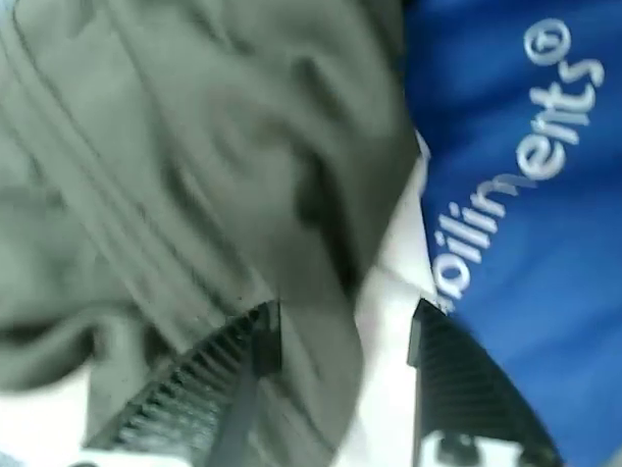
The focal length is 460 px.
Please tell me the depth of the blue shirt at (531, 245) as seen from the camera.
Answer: 16.4 cm
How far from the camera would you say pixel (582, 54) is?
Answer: 14.3 cm
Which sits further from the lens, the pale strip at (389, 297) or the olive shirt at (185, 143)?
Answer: the pale strip
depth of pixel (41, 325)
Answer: 13.4 cm
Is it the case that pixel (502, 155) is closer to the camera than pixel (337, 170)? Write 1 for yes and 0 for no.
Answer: 0
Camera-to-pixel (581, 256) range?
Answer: 16.0 cm
